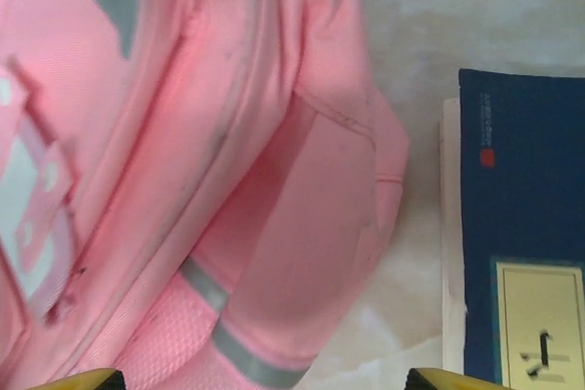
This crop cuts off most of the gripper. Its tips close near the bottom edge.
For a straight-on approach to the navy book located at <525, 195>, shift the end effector 4 in to the right and 1 in up.
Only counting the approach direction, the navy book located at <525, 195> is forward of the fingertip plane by 3 in.
